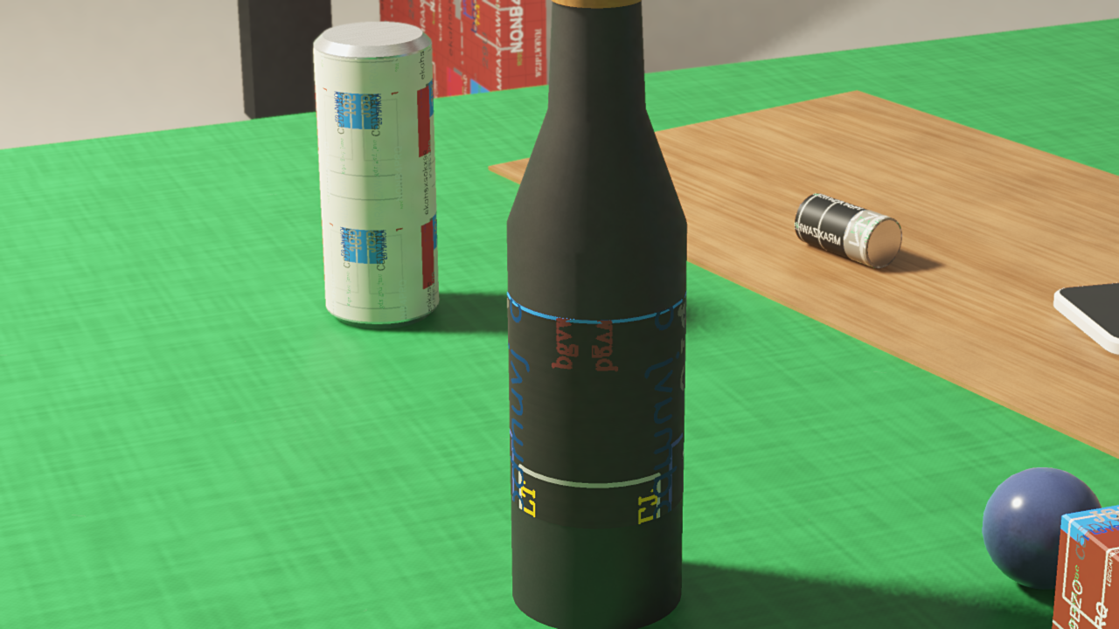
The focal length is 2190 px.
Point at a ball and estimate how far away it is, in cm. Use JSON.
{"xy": [1032, 522], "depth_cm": 75.2}
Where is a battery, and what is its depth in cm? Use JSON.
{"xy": [848, 231], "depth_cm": 107.3}
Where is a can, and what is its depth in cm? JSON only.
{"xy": [378, 173], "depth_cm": 97.9}
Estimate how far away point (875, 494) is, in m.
0.85
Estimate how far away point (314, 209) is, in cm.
117.4
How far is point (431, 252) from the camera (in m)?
1.01
